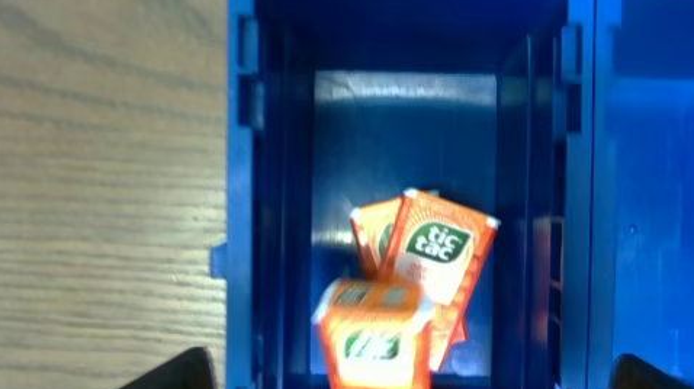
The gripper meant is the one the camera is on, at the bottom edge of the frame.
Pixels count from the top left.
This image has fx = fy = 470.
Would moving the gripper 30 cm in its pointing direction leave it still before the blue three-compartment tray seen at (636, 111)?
no

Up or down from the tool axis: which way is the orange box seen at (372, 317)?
down

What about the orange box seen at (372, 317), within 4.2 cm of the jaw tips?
no

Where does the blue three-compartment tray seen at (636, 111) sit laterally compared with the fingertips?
right 3.8 in

